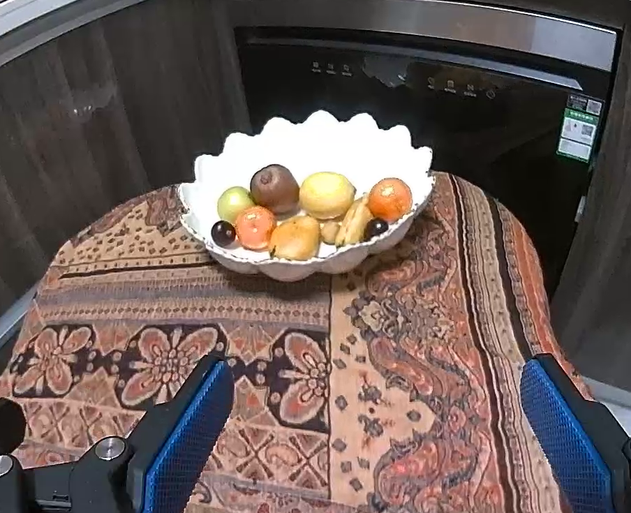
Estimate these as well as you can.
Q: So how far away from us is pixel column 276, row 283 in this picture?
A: Estimated at 44.7 cm.
